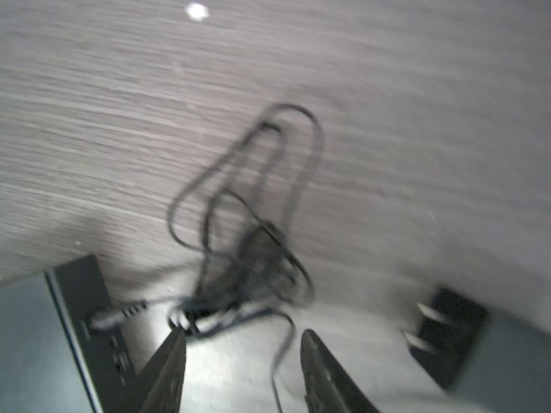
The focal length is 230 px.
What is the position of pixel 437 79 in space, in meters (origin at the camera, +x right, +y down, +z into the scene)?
(0.071, -0.053, 0.115)

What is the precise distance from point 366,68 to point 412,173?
0.162 feet

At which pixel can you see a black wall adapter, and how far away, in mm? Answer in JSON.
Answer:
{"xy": [446, 339], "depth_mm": 107}

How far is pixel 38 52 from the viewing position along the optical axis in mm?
100

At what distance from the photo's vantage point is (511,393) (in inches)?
3.90

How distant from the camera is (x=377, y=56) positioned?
0.11 metres

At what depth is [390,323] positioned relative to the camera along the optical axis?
0.12 m

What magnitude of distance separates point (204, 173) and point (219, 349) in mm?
84

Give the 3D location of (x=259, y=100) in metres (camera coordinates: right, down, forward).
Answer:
(-0.009, -0.047, 0.109)

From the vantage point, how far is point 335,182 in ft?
0.38

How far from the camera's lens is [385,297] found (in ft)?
0.39

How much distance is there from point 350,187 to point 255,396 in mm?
111

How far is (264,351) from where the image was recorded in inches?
4.64

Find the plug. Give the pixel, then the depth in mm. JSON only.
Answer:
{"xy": [120, 314], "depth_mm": 103}

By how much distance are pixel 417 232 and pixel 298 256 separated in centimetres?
5.6

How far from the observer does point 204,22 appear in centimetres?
10.5
